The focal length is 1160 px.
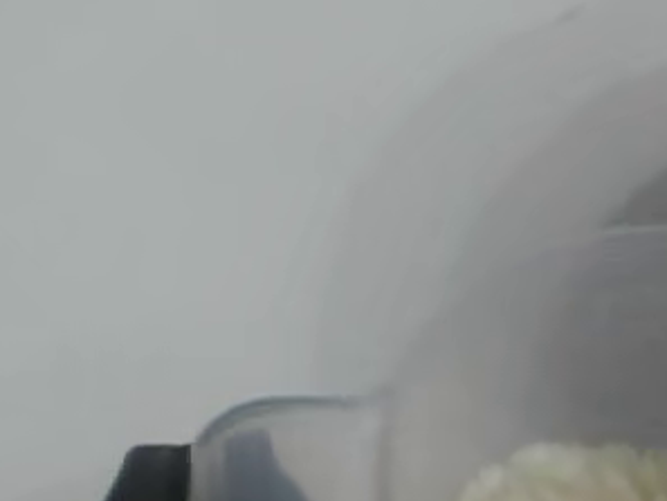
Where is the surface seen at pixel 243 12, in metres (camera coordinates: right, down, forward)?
(-0.025, -0.067, 0.324)

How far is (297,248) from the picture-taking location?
25.3 cm

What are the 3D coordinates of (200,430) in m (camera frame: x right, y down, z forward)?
(-0.025, 0.035, 0.222)

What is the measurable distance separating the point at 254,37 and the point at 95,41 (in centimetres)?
4.6

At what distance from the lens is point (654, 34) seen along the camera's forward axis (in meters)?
0.29

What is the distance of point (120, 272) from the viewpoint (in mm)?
255

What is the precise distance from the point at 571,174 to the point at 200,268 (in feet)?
0.27

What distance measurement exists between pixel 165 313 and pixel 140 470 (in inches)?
5.33

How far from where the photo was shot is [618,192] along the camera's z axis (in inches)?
9.97

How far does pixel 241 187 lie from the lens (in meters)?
0.27

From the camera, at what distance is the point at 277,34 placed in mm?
314

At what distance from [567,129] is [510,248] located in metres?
0.04

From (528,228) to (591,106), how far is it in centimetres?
4.3

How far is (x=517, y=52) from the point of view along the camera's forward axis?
29.5 centimetres

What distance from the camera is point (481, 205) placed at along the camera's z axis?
10.08 inches

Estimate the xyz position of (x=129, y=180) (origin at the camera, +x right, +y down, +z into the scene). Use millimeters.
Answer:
(-49, -17, 276)

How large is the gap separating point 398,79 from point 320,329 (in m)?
0.08

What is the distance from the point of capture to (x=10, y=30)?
1.086ft
